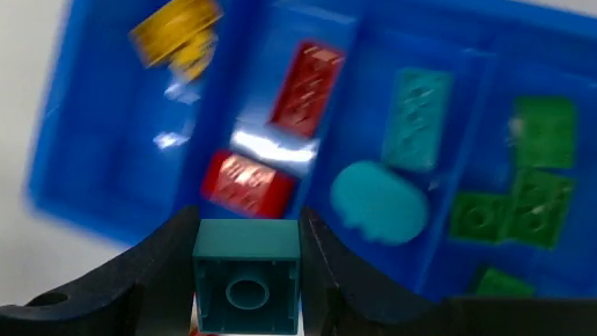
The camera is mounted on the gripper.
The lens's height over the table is 34.1 centimetres.
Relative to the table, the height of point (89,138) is 4.4 centimetres.
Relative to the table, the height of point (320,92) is 2.9 centimetres.
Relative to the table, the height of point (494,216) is 2.6 centimetres.
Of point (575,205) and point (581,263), point (581,263) is higher.
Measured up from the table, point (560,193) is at 2.7 centimetres.
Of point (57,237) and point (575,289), point (575,289) is higher.
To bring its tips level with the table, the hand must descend 19.6 centimetres.
